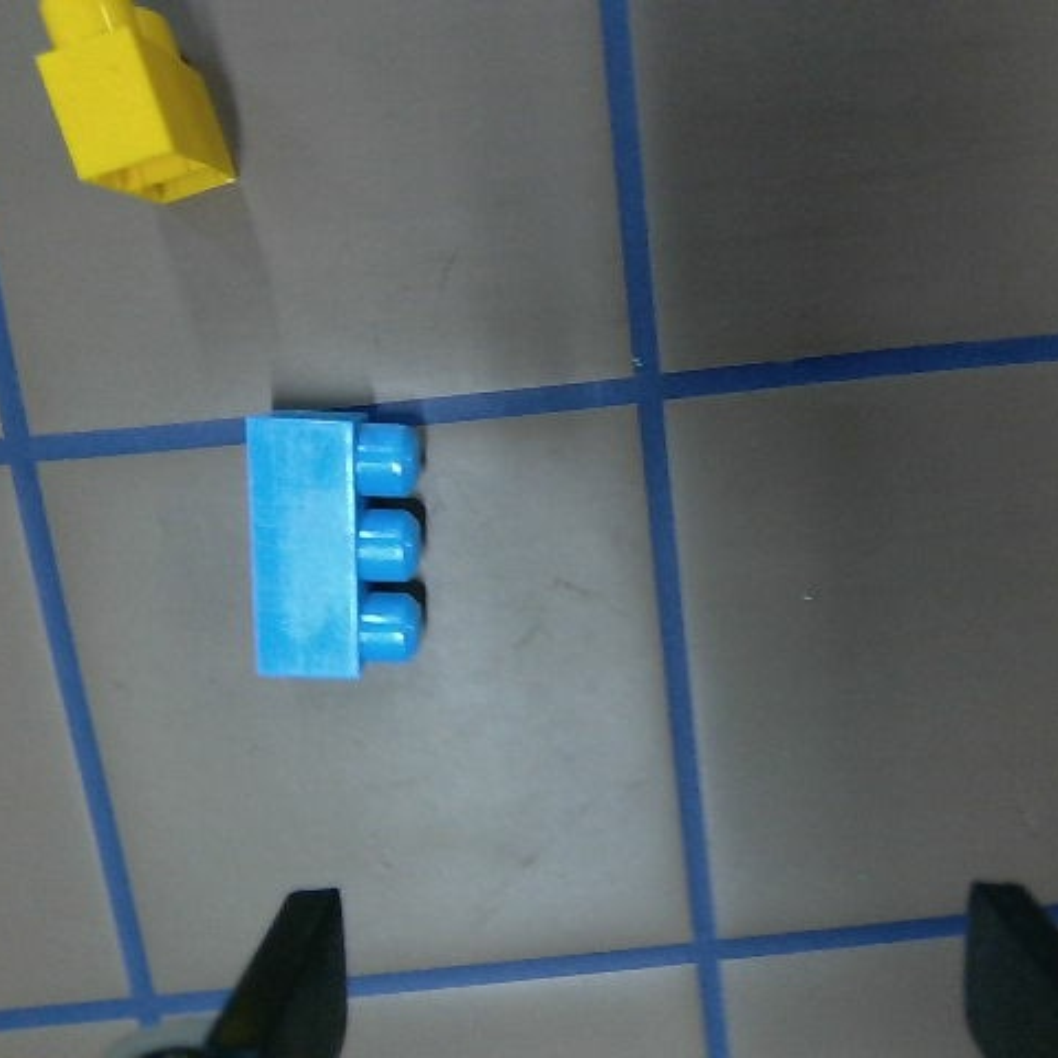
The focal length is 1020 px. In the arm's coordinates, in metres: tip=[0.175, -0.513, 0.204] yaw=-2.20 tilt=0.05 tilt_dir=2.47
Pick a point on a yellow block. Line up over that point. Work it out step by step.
Yellow block: at (137, 120)
Spot straight below the gripper: (620, 596)
Gap right in the image ≈ -0.143 m
Gap up in the image ≈ 0.159 m
Image right, in the arm's axes = (cos(yaw), sin(yaw)) = (cos(-2.20), sin(-2.20)) = (-0.589, -0.808)
Image up, in the arm's axes = (-sin(yaw), cos(yaw)) = (0.808, -0.589)
Move = gap right × image right + gap up × image up = -0.143 × (-0.589, -0.808) + 0.159 × (0.808, -0.589) = (0.213, 0.022) m
Target = tip + move = (0.175, -0.513) + (0.213, 0.022) = (0.388, -0.491) m
Distance to move = √(0.213² + 0.022²) = 0.214 m
Lined up before the move (within 0.02 m)? 0.214 ≥ 0.02, so no
